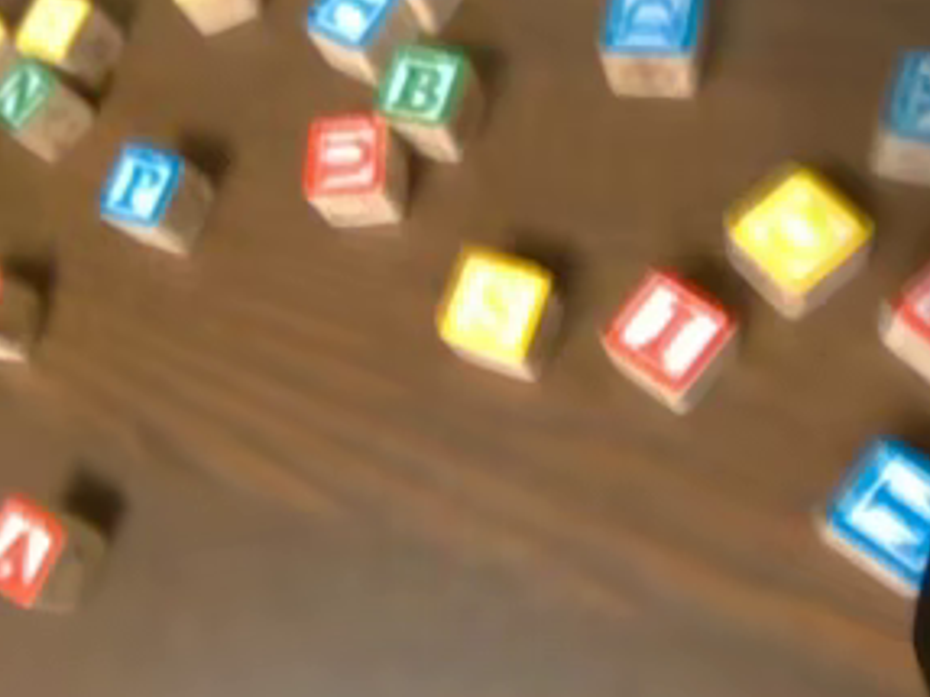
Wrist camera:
the red letter block at (669, 335) width (millimeters):
32
sensor-to-red letter block at (669, 335) distance (millimeters):
330
